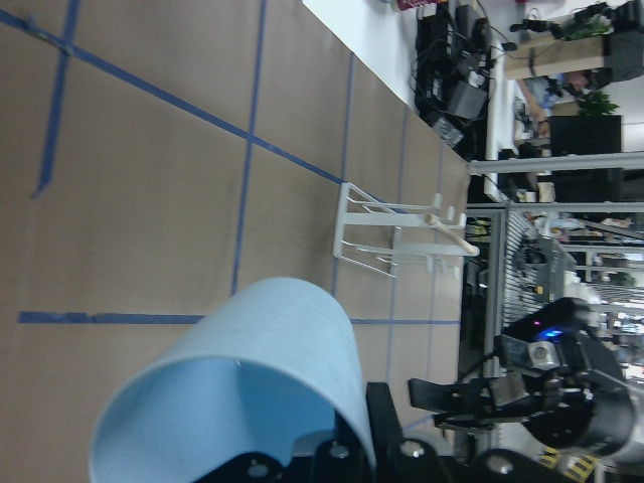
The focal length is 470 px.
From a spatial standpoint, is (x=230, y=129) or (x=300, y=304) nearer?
(x=300, y=304)

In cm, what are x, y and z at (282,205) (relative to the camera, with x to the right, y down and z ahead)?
(-6.9, -6.1, 75.1)

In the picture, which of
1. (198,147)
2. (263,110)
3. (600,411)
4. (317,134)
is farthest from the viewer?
(317,134)

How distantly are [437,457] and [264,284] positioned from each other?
0.094 metres

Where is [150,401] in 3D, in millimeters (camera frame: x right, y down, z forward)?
(-56, 51, 150)

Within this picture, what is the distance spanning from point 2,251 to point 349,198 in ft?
1.871

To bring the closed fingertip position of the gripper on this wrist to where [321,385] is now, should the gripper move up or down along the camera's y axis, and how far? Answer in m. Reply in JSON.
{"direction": "up", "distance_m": 0.022}

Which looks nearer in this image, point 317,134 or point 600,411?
point 600,411

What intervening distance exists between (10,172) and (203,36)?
0.293 meters

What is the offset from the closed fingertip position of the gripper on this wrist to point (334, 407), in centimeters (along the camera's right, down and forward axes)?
(-1.0, -1.7, -4.6)

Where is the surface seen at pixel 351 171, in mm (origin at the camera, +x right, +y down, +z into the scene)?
(52, -139, 905)

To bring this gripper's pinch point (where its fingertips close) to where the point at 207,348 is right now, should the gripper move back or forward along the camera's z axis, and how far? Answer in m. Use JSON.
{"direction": "back", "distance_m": 0.037}

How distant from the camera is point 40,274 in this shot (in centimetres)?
42.7

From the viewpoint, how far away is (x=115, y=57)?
1.569 ft

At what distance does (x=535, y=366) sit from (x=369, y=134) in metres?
0.704

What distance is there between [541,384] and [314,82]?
61.9 centimetres

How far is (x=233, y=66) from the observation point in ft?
2.060

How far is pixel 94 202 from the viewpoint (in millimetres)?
468

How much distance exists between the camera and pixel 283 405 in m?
0.194

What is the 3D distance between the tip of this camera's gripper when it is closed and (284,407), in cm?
4.6

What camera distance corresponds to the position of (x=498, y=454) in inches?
4.21

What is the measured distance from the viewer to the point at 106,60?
0.469m

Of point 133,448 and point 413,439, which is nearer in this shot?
point 413,439

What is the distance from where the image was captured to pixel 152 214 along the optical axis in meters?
0.533

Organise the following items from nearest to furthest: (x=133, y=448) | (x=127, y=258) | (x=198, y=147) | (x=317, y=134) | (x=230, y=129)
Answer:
(x=133, y=448)
(x=127, y=258)
(x=198, y=147)
(x=230, y=129)
(x=317, y=134)

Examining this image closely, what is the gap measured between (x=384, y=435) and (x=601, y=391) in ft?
1.069

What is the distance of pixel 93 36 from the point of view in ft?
1.488
